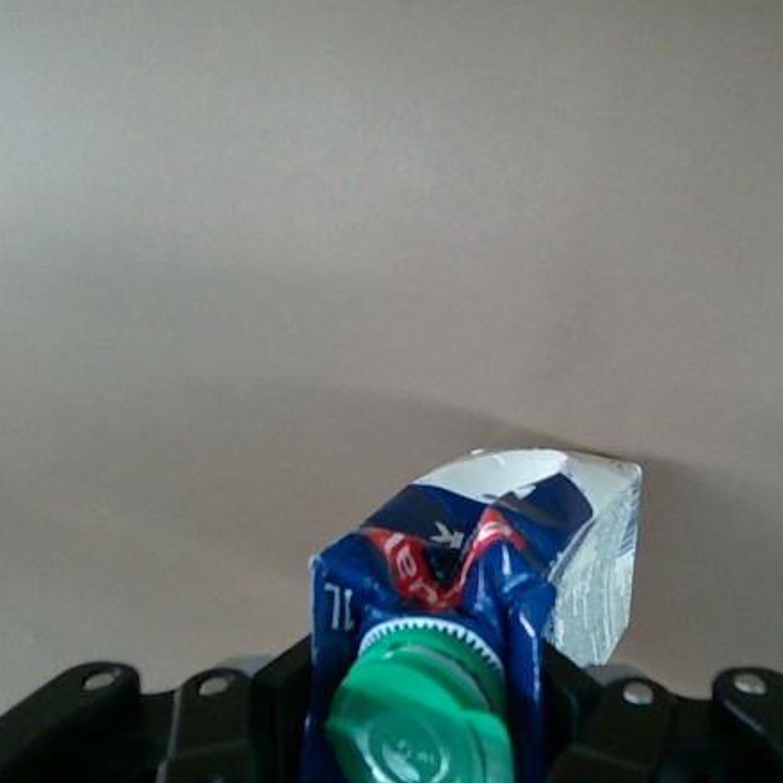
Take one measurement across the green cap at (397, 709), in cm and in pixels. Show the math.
True size ≈ 2.8 cm
Opposite edges: (331, 709), (504, 709)
Size in the image = 504 − 331 = 173 px
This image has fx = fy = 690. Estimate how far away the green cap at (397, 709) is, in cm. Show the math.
Distance = focal length × true size / size in the image = 690 × 2.8 / 173 = 11.2 cm
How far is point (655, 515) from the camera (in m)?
0.306
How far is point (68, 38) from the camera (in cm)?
35.6
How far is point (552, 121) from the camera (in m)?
0.296
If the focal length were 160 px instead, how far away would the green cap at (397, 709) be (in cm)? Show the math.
Distance = focal length × true size / size in the image = 160 × 2.8 / 173 = 2.6 cm
